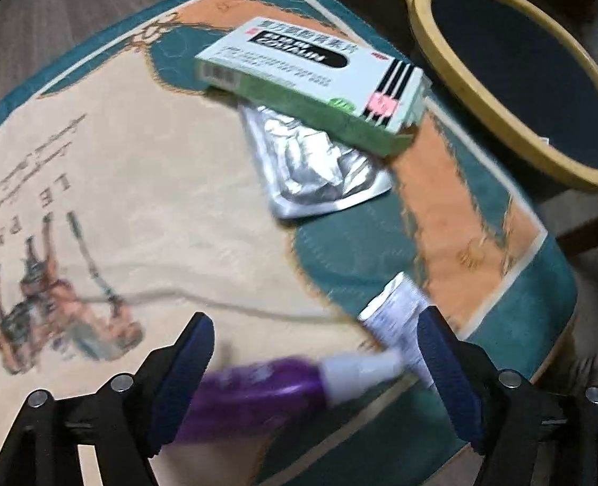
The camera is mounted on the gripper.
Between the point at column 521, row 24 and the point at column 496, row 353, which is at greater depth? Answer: Looks like the point at column 521, row 24.
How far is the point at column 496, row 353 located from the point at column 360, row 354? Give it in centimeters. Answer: Close to 8.0 cm.
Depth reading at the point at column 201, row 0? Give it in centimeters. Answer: I'd say 22.0 cm.
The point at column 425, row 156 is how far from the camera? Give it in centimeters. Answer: Close to 18.5 cm.
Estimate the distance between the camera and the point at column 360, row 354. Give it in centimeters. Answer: It's roughly 15.3 cm from the lens.
